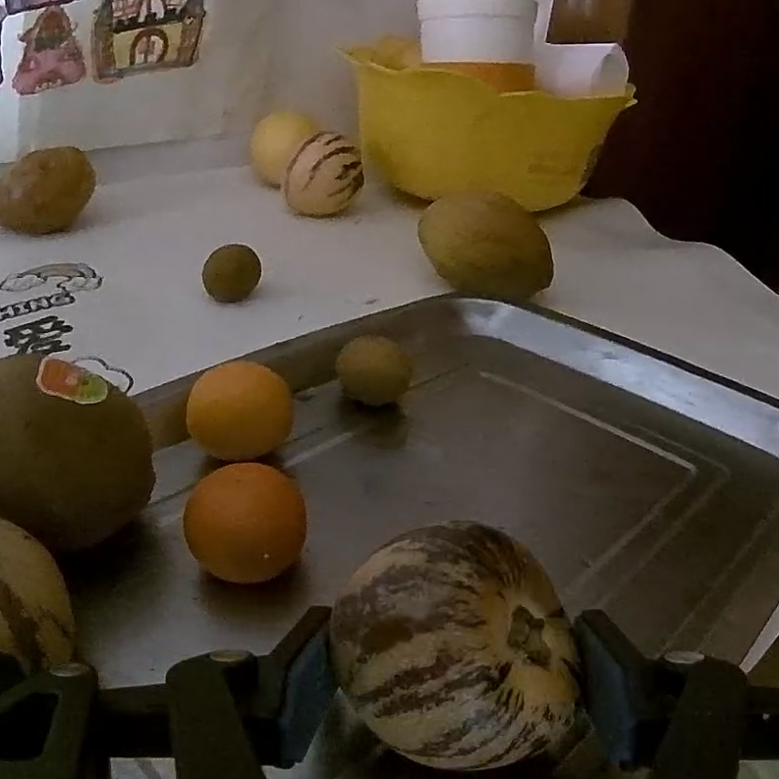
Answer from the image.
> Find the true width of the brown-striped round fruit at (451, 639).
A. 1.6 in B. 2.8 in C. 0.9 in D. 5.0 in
A
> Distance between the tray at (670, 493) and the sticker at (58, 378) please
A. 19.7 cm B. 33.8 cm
A
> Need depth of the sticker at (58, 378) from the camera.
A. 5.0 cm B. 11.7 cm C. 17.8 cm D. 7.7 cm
C
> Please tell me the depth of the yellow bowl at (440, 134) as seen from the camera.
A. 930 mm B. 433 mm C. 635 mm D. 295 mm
B
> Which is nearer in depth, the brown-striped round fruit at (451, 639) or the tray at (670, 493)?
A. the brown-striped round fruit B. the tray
A
